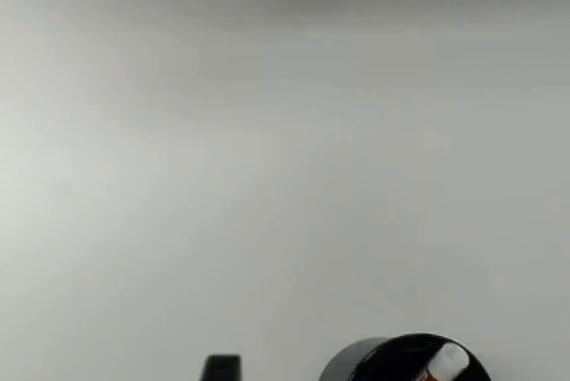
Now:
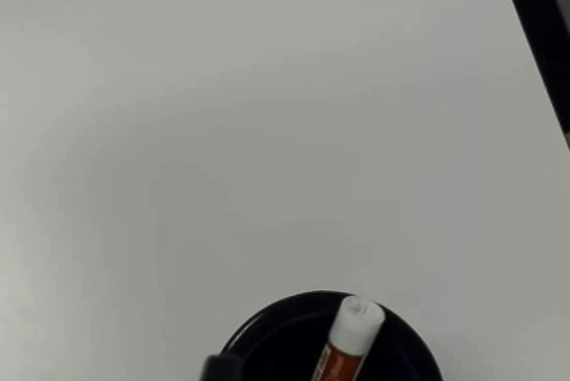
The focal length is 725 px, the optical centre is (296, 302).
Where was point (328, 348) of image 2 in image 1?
[425, 373]
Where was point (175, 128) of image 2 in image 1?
[325, 168]
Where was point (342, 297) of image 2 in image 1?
[441, 341]
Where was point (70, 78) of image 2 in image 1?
[252, 119]
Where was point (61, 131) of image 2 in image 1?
[241, 161]
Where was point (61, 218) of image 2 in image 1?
[235, 229]
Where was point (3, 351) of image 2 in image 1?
[185, 324]
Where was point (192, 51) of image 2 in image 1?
[345, 107]
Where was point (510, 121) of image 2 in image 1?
out of view
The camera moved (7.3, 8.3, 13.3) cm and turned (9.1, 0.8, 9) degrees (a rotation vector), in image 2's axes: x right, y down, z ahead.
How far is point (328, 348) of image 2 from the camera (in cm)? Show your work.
Match in image 1: (425, 373)
Lens distortion: small
With the camera's turn undone = (425, 373) rotated by (-9.1, -0.8, -9) degrees = (437, 470)
Parallax in y = 470 - 348 = 122 px
Pixels from centre = 470 - 302 = 168 px
Depth = (focal length * move down - pixels from centre * move ahead) / parallax = (725 * 8.3 - 168 * 13.3) / 122 = (6017.5 - 2234.4) / 122 = 3783.1 / 122 = 31.0 cm
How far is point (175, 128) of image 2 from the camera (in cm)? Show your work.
Match in image 1: (325, 168)
Lens distortion: small
With the camera's turn undone = (325, 168) rotated by (-9.1, -0.8, -9) degrees = (302, 282)
Parallax in y = 282 - 128 = 154 px
Pixels from centre = 282 - 302 = -20 px
Depth = (focal length * move down - pixels from centre * move ahead) / parallax = (725 * 8.3 - (-20) * 13.3) / 154 = (6017.5 - (-266)) / 154 = 6283.5 / 154 = 40.8 cm
